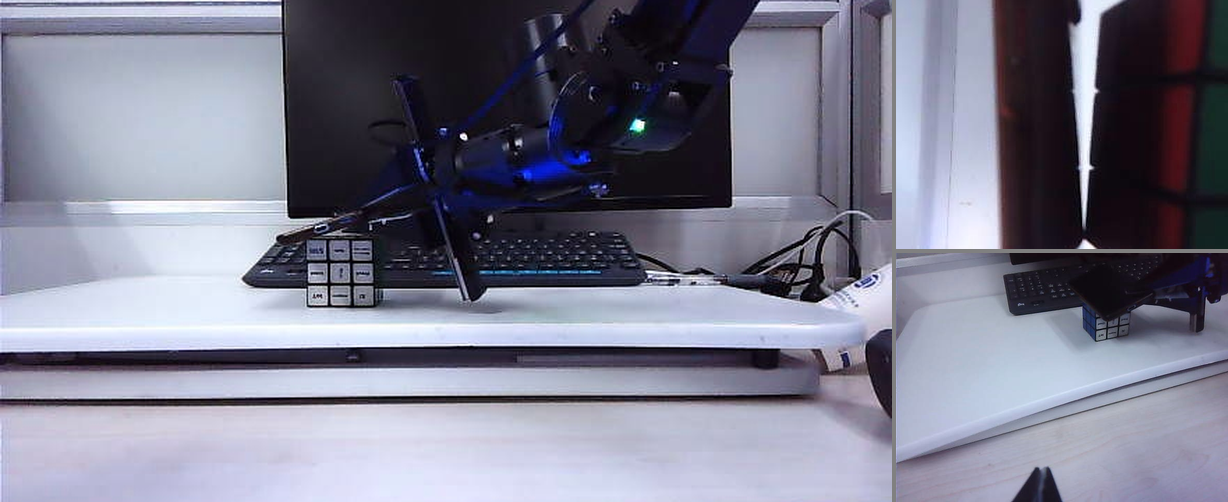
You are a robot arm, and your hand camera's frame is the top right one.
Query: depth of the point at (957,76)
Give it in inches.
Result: 25.3 inches
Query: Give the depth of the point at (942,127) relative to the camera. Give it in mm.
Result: 637 millimeters
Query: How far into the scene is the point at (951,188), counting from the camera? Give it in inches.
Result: 25.2 inches
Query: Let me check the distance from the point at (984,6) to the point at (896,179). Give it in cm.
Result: 22.6 centimeters
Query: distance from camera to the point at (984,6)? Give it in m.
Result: 0.652 meters
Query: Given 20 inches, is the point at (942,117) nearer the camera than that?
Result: no
